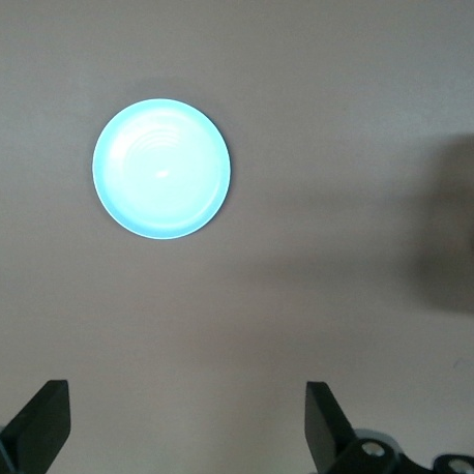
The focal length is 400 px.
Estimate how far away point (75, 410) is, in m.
0.642
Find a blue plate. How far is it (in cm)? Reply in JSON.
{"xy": [161, 159], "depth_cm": 55.0}
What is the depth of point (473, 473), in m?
0.094
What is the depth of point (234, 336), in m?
0.609
